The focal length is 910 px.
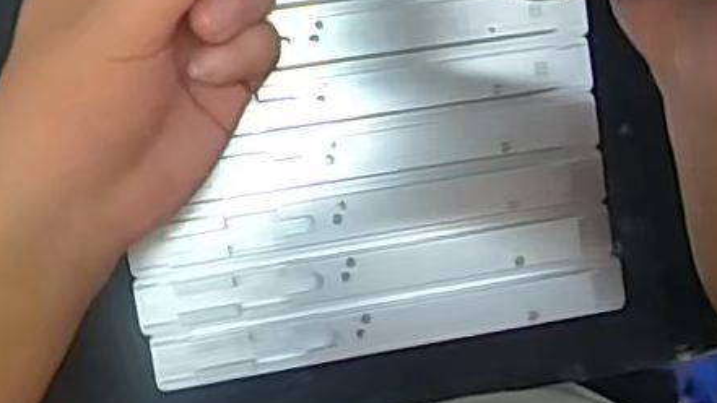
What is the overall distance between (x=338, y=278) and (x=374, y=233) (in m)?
0.025

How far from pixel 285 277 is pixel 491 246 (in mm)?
94

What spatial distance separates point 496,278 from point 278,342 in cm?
10.2

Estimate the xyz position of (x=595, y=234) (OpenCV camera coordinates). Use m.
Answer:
(0.112, 0.016, 0.423)

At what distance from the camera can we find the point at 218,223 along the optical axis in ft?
1.294

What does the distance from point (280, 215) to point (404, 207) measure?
5.4 centimetres

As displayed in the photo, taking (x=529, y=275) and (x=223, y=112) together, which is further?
(x=529, y=275)

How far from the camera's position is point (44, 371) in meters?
0.347

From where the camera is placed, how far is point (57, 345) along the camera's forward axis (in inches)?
13.58

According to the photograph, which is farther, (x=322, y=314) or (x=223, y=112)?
(x=322, y=314)

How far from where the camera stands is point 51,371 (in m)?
0.350

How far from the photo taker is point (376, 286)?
400 mm

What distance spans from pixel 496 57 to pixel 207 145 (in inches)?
5.47

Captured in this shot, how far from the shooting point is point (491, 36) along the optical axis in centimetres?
39.8

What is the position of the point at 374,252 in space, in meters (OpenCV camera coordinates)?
(0.007, 0.023, 0.399)

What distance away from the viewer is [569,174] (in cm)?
41.3

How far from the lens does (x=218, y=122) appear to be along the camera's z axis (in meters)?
0.341

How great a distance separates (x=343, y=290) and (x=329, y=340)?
2.4 centimetres

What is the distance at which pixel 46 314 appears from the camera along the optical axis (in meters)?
0.332

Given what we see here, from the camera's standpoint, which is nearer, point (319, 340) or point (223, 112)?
point (223, 112)

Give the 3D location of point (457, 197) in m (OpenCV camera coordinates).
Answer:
(0.044, -0.002, 0.402)
